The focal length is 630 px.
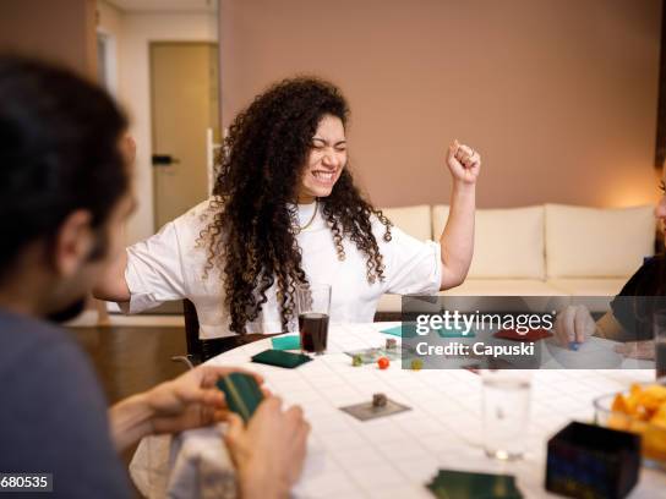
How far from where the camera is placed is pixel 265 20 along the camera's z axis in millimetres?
4548

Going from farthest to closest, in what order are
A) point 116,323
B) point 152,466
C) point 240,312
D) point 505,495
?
point 116,323, point 240,312, point 152,466, point 505,495

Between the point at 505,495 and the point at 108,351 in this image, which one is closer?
the point at 505,495

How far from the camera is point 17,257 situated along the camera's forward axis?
617 millimetres

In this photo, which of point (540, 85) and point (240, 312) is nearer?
point (240, 312)

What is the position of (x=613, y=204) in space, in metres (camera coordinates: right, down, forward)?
(2.12, -0.34, 4.74)

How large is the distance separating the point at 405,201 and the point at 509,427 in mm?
3944

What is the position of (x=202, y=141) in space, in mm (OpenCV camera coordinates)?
(-1382, -1149, 6678)

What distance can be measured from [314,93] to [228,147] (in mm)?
359

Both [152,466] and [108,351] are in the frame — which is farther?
[108,351]

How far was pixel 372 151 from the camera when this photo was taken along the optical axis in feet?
15.5

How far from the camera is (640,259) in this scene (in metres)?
4.22

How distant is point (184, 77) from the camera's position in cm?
655

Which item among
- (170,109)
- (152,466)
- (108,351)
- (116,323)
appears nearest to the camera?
(152,466)

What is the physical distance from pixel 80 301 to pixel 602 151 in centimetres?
459

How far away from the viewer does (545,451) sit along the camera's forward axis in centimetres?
87

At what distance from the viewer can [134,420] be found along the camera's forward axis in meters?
0.98

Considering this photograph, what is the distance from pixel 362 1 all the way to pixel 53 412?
4462 mm

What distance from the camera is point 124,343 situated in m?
4.43

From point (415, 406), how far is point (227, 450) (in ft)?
1.12

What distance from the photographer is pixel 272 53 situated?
180 inches

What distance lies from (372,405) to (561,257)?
11.5 feet

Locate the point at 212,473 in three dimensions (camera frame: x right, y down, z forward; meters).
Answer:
(-0.16, 0.30, 0.83)
